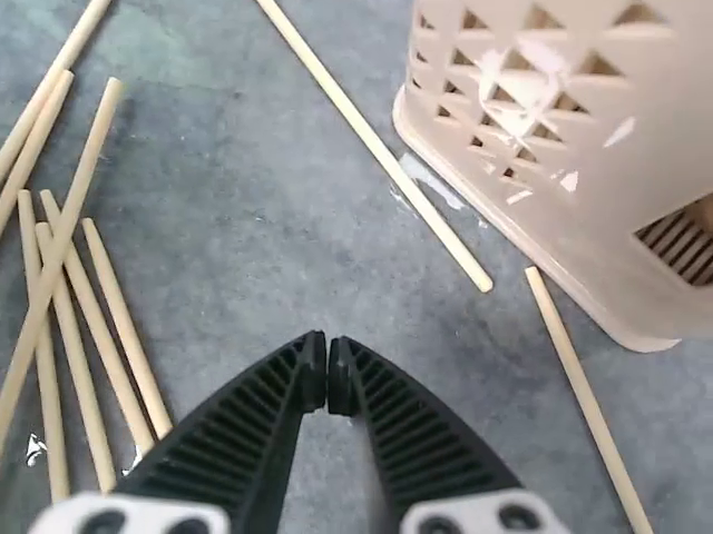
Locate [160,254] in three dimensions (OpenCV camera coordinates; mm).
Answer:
(-81, -5, 197)

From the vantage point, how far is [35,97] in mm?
208

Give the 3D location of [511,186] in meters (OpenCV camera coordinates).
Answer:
(0.049, -0.028, 0.171)

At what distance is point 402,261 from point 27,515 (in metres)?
0.164

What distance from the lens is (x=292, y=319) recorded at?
192mm

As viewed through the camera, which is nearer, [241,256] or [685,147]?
[685,147]

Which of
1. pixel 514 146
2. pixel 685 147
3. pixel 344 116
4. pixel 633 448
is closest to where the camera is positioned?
pixel 685 147

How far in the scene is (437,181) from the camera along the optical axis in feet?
0.668

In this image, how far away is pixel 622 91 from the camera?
0.103 metres

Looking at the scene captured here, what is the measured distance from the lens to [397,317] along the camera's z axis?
19.3 centimetres

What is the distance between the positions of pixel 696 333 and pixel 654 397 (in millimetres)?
43

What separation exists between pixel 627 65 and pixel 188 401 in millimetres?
171

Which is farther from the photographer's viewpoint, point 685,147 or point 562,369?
point 562,369

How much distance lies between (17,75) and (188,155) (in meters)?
0.085

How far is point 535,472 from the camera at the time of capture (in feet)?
0.595

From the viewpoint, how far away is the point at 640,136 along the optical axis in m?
0.108

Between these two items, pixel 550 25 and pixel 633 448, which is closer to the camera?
pixel 550 25

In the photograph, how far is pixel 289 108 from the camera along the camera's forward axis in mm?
210

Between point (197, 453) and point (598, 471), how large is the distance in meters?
0.152

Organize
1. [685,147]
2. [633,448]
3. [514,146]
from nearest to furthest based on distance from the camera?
1. [685,147]
2. [514,146]
3. [633,448]

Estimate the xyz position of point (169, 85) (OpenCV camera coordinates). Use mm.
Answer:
(-83, -77, 212)

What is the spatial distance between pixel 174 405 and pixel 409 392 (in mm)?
115

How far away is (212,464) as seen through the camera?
8.5 centimetres
